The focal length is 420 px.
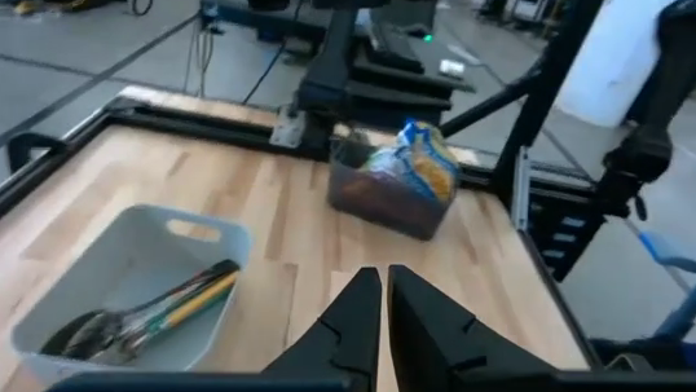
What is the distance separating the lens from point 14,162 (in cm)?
58.8

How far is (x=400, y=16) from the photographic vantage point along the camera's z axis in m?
1.672

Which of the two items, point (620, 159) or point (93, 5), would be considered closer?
point (620, 159)

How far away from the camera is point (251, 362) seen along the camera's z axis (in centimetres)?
40.9

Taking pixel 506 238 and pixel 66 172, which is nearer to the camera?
pixel 66 172

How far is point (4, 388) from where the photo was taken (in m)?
0.340

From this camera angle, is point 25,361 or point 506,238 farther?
point 506,238

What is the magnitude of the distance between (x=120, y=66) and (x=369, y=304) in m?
3.764

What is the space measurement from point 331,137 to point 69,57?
11.098 feet

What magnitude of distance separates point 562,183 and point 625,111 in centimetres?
391.0

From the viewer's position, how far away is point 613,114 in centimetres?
405.7

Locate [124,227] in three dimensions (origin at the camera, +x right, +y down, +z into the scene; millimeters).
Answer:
(-235, 33, 437)

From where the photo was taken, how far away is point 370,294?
8.6 centimetres

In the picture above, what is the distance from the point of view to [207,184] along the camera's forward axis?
0.647 m

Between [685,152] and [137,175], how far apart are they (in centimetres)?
523.1

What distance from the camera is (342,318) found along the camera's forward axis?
0.244ft

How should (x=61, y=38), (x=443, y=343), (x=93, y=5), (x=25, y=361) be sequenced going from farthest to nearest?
(x=93, y=5) > (x=61, y=38) > (x=25, y=361) > (x=443, y=343)

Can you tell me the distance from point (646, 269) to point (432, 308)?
9.357 ft

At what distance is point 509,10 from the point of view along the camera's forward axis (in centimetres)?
535.4

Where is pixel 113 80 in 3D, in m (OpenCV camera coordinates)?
(-1.700, -0.832, 3.023)

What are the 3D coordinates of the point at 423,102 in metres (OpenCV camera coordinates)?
(0.227, -0.279, 1.271)

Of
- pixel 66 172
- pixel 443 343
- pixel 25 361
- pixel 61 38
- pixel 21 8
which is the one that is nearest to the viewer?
pixel 443 343

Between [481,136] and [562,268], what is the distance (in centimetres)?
240.0
